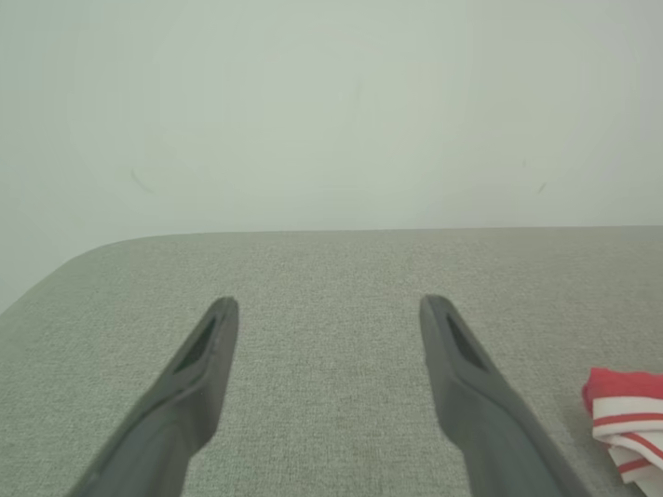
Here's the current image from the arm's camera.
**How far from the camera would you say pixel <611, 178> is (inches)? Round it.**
About 27in

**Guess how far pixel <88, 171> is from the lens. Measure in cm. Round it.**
About 67cm

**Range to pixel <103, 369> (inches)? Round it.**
About 12in

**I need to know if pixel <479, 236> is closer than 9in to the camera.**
No

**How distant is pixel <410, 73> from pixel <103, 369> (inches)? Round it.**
About 21in

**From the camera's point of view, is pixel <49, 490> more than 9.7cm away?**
Yes

